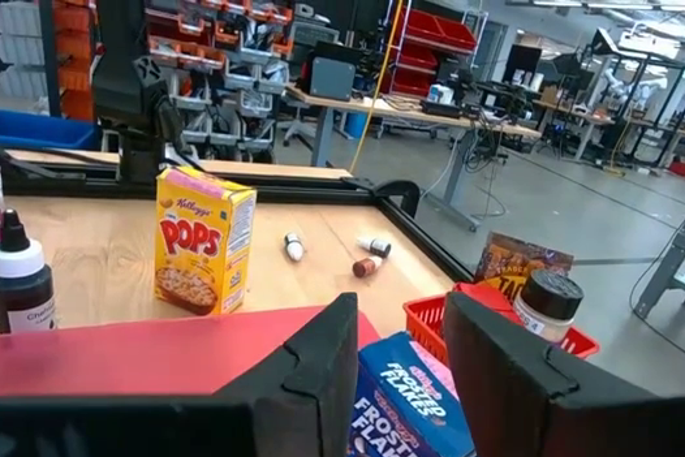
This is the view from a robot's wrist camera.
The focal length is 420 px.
<question>Left or right: which lateral move takes the gripper away from the yellow carton at (205,203)?</question>
<answer>right</answer>
<question>to bring the blue carton at (410,434) to the yellow carton at (205,203), closer to camera or farther from camera?</question>
<answer>farther</answer>
<question>In the picture, would the blue carton at (410,434) be moved right or left to get to the yellow carton at (205,203)?</question>
<answer>left</answer>
<question>In screen terms, is the blue carton at (410,434) up or down from the yellow carton at (205,203)?</question>
<answer>down</answer>
